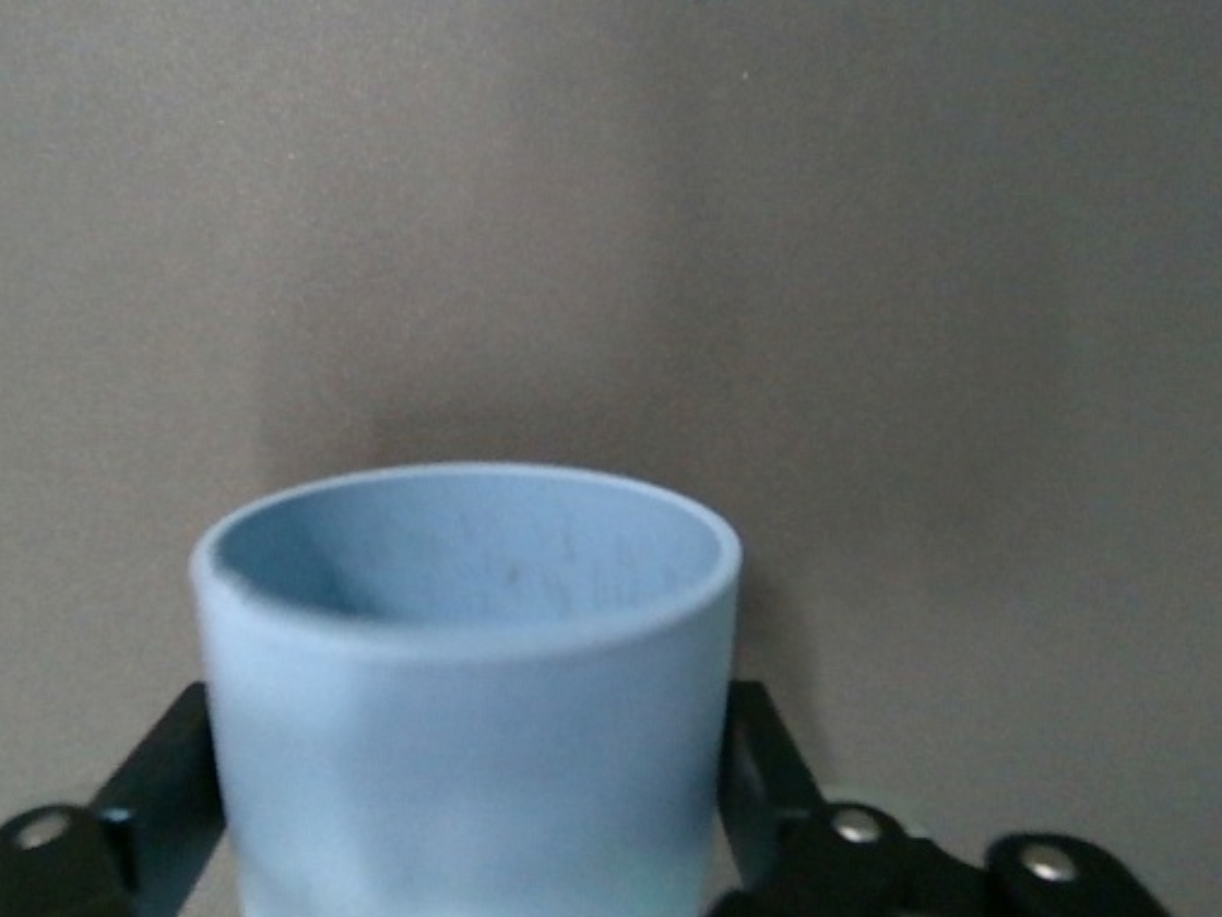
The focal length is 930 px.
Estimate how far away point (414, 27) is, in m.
0.193
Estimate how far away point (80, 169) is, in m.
0.196
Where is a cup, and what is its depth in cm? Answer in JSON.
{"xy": [467, 663], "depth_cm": 10.6}
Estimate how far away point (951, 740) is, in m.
0.177
